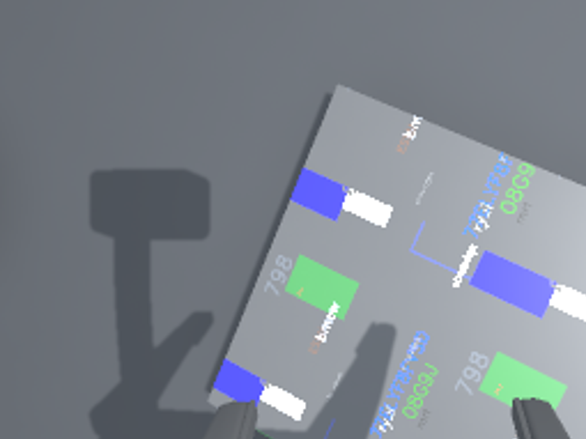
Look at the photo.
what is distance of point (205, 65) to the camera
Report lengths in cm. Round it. 32 cm
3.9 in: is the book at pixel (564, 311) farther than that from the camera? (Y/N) Y
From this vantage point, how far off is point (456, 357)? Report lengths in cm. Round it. 24 cm
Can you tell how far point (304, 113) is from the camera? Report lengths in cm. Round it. 30 cm
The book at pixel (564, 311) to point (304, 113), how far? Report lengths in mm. 159 mm
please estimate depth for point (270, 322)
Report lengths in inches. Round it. 11 in
